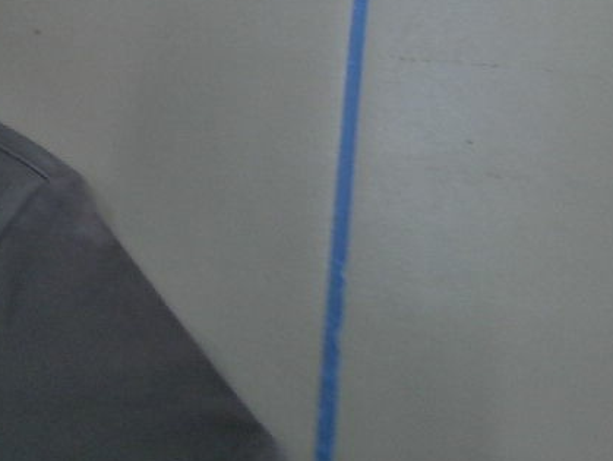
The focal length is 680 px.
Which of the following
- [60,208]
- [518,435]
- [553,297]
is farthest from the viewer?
[60,208]

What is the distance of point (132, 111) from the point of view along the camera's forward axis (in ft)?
1.406

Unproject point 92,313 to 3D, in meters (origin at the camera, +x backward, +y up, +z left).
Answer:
(-0.381, -0.047, 0.120)

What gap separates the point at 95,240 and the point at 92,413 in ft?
0.322

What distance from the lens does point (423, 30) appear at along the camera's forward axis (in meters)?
0.444

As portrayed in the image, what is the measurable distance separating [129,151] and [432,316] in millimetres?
208

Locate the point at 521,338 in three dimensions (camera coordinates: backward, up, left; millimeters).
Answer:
(-368, -59, -116)

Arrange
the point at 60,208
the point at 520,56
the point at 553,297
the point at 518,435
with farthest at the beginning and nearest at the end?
the point at 520,56
the point at 60,208
the point at 553,297
the point at 518,435

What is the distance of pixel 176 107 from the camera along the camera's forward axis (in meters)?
0.428

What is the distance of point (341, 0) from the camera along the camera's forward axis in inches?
17.90

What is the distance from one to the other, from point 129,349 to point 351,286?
12.7cm

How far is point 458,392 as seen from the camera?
359mm

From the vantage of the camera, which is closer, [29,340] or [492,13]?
[29,340]

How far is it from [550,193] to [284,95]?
0.173 meters

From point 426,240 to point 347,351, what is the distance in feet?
0.260

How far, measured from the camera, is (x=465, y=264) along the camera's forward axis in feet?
1.261

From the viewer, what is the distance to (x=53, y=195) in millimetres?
408

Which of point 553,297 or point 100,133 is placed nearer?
point 553,297

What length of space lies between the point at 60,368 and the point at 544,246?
27.8 cm

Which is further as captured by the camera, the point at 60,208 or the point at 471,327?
the point at 60,208

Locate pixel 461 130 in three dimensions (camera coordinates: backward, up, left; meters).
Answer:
(-0.416, 0.061, -0.096)

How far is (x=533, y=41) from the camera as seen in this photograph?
17.26 inches

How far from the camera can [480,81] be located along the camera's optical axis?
1.406 feet
